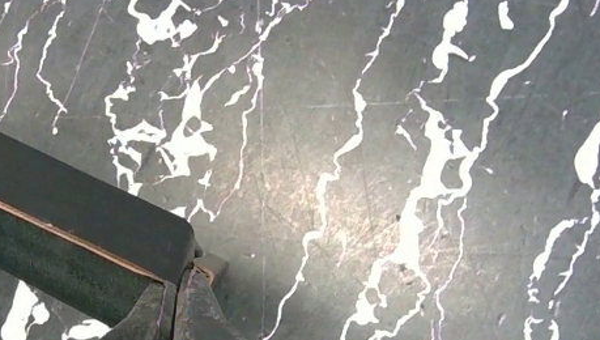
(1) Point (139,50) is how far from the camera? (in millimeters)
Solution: about 235mm
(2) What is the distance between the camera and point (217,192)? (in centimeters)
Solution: about 23.0cm
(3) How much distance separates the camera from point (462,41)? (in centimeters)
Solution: about 24.7cm
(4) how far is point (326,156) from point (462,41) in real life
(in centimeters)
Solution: about 7.2cm
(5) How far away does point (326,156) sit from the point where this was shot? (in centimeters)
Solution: about 23.6cm
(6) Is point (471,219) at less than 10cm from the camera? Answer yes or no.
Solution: no
